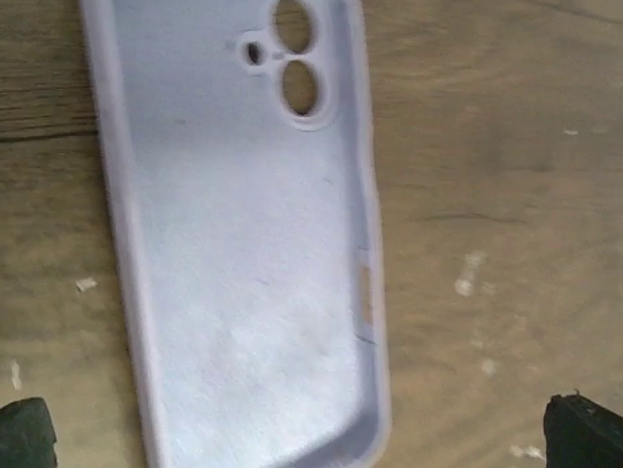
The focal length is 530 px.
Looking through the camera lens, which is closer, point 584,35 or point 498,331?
point 498,331

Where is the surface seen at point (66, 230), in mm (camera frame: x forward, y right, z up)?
(116, -55, 1)

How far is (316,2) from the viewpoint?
0.15 metres

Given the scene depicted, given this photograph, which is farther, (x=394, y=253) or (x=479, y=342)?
(x=479, y=342)

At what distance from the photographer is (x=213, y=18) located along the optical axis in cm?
13.3

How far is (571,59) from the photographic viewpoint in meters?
0.26

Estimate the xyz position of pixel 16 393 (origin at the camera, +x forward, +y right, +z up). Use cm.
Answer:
(11.2, -6.4, -3.5)

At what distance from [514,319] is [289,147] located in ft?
0.50

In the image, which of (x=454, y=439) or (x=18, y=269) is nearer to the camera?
(x=18, y=269)

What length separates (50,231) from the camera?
11.4 cm

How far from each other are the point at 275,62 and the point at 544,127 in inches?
6.26

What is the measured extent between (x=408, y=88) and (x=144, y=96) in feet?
0.33

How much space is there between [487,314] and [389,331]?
0.06m

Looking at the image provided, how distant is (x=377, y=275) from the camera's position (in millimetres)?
170

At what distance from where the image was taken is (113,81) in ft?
0.37

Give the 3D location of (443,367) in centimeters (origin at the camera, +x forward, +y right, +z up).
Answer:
(21.3, 5.3, -5.4)

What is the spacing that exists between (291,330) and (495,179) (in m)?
0.12

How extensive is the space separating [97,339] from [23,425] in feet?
0.13

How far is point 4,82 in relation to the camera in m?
0.11

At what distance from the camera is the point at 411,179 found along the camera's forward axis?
192 millimetres

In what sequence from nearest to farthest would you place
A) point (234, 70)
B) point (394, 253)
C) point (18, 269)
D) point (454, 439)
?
1. point (18, 269)
2. point (234, 70)
3. point (394, 253)
4. point (454, 439)

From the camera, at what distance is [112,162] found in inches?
4.61

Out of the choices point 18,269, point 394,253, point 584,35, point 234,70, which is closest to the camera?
point 18,269
